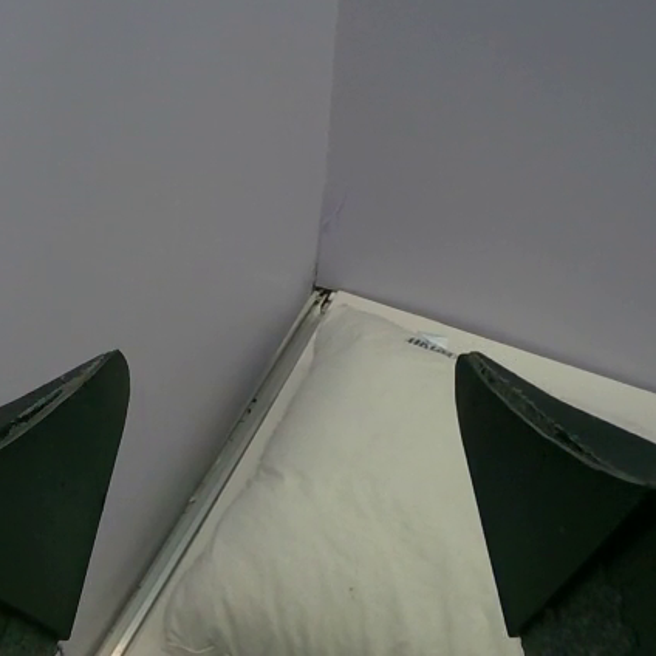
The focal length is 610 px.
Ignoring sideways offset, the white pillow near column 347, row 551 is ahead of the fingertips along the gripper's axis by 0.068 m.
The off-center distance of the white pillow from the gripper centerline is 0.029 m to the right.
